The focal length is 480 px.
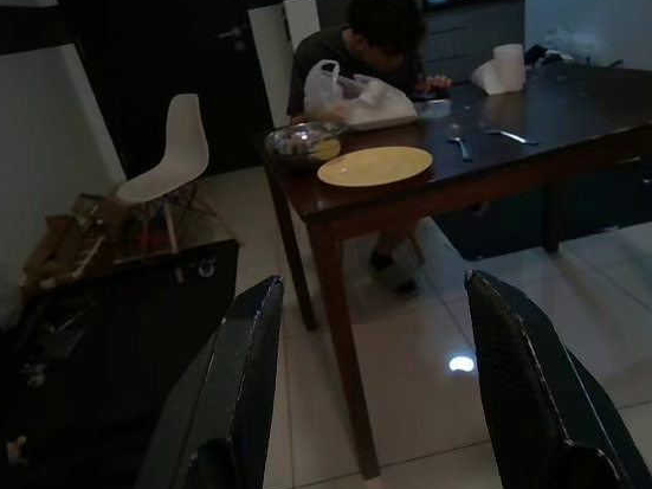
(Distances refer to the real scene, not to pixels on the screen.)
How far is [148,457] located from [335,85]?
3.853 feet

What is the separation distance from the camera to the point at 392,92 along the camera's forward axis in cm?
112.6

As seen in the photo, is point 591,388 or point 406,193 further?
point 406,193

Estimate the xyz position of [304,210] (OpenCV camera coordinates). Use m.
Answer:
(-0.034, -0.056, 0.790)

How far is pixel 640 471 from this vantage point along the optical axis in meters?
0.065

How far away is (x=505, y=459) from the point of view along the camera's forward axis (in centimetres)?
8.7

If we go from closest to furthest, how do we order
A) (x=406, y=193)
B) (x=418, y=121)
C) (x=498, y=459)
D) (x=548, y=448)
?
(x=548, y=448) < (x=498, y=459) < (x=406, y=193) < (x=418, y=121)

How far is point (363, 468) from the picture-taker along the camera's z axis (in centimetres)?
105.5

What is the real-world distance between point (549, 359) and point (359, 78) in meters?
1.209

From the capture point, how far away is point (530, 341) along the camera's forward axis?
0.269ft

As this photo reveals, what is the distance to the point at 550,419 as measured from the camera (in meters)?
0.071

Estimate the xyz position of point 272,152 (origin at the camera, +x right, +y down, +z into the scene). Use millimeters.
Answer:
(-105, -184, 961)

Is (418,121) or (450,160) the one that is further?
(418,121)

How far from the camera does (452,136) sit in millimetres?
984

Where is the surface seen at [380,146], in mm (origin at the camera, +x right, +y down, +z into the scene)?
(115, -206, 1008)

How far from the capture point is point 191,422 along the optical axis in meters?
0.072

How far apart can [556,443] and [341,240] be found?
2.427ft

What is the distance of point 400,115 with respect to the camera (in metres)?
1.118

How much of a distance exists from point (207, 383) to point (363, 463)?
1072 mm

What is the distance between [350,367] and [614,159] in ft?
2.022

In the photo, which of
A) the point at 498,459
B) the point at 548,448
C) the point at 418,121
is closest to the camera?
the point at 548,448

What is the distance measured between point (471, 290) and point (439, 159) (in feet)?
2.635

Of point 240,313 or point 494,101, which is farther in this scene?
point 494,101
